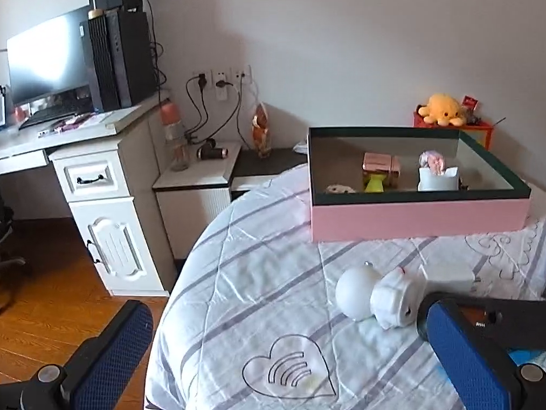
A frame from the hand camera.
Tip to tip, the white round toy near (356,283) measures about 46 mm.
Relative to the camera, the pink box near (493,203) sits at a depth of 338 mm.
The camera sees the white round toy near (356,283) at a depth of 259 mm.
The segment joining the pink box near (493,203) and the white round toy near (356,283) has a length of 215 mm.
